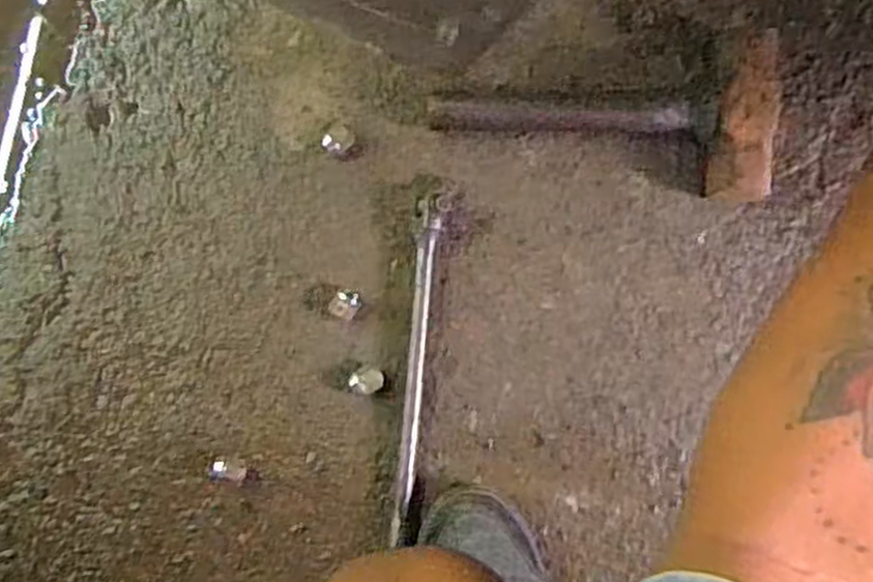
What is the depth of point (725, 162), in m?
0.62
